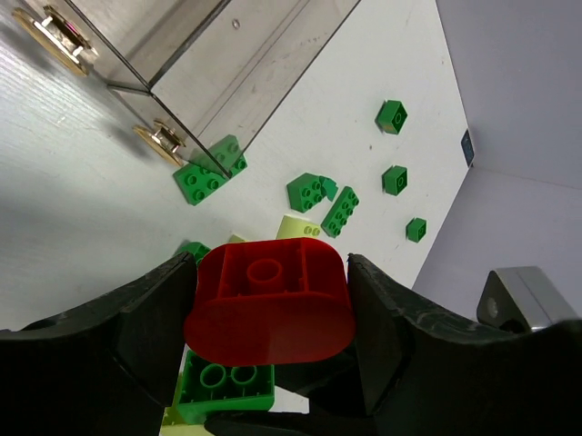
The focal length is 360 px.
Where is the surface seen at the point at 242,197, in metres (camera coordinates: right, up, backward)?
(-0.041, 0.023, -0.350)

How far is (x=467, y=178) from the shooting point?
33.37 inches

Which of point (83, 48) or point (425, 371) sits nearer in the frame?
point (425, 371)

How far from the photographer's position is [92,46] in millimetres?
184

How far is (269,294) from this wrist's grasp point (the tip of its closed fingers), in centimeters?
3.0

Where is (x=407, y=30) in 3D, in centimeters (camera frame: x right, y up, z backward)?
(16.0, 24.7, -45.7)

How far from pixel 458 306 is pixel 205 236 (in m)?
0.638

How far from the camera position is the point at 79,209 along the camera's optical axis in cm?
24.8

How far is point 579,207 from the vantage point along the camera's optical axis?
70.6 cm

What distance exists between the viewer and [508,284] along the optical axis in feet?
0.552

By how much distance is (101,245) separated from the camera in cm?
26.6

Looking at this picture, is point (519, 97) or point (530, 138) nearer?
point (519, 97)

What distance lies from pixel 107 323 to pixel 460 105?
0.714 metres

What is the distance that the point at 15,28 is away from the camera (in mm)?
195

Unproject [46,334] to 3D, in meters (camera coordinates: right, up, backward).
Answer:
(-0.043, -0.021, -0.065)

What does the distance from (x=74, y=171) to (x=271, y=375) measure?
18.4 cm

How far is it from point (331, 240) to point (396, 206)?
170 mm

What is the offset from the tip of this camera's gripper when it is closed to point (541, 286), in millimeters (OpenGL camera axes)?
(126, -14, -16)

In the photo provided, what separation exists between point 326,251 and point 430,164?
1.843 feet

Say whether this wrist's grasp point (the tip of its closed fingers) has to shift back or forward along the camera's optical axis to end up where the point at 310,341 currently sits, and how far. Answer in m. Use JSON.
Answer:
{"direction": "back", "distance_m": 0.018}

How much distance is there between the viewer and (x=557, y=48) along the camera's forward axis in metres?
0.454

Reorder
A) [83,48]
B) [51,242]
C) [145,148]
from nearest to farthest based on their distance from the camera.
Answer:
[83,48], [51,242], [145,148]

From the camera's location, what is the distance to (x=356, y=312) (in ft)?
0.420

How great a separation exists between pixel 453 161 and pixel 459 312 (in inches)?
12.58

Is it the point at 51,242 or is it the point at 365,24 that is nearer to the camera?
the point at 51,242

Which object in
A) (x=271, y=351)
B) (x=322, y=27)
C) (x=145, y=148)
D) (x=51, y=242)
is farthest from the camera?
(x=322, y=27)

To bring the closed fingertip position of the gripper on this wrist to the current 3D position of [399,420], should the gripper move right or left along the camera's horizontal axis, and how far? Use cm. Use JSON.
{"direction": "right", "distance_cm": 3.2}
